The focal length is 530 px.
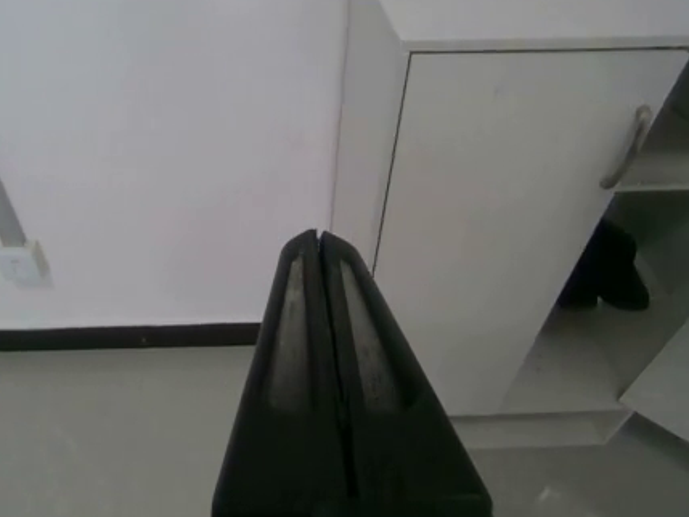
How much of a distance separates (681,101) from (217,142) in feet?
2.35

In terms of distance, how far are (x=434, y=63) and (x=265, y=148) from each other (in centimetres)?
42.3

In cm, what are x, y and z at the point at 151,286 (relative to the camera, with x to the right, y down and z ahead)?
(-38.5, 5.5, 101.2)

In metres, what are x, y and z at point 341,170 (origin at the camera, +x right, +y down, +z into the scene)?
(-0.007, -0.131, 0.795)

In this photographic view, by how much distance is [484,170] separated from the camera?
558mm

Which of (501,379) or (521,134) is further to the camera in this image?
(501,379)

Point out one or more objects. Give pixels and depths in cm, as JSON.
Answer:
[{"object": "inner shelf", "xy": [688, 167], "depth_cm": 74.6}, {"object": "door", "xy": [519, 217], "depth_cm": 61.4}]

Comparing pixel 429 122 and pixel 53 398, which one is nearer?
pixel 429 122

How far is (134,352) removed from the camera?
1116 millimetres

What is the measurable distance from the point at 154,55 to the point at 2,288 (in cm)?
58.9

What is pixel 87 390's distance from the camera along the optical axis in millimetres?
1039

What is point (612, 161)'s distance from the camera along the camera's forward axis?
580mm

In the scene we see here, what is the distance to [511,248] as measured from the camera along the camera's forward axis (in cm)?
64.9

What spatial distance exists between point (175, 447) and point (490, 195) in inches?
29.92

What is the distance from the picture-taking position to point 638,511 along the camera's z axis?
1.02 meters

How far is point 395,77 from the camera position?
0.48 metres

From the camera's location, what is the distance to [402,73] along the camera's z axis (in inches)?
18.72

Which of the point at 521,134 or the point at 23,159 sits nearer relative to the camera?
the point at 521,134
